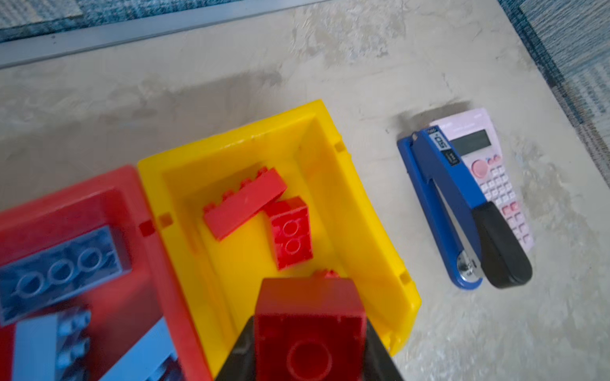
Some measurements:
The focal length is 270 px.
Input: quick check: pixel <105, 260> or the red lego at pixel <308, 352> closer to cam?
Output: the red lego at pixel <308, 352>
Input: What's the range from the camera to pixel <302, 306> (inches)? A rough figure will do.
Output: roughly 3 inches
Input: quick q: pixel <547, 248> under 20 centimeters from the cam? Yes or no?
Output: no
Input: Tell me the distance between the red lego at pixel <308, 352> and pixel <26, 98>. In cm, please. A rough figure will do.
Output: roughly 28 centimeters
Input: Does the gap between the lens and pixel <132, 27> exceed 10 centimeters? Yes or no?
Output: yes
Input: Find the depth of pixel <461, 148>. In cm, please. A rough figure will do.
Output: roughly 28 centimeters
